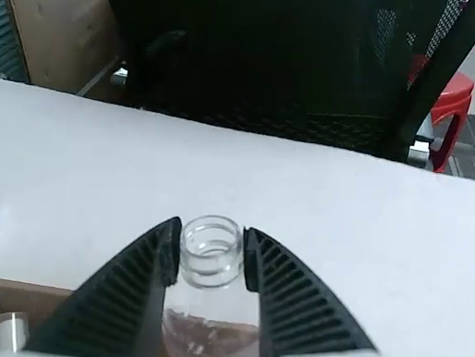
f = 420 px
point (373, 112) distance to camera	500 millimetres
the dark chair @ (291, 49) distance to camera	461 millimetres
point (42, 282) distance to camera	295 millimetres
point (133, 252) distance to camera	118 millimetres
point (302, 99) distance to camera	508 millimetres
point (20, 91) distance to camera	494 millimetres
